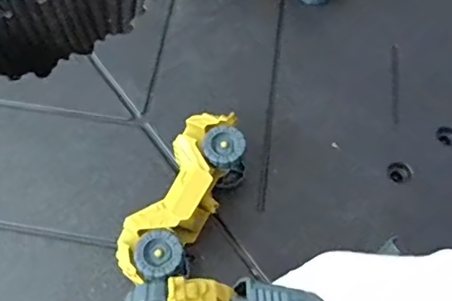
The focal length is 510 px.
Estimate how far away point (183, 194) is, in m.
0.433
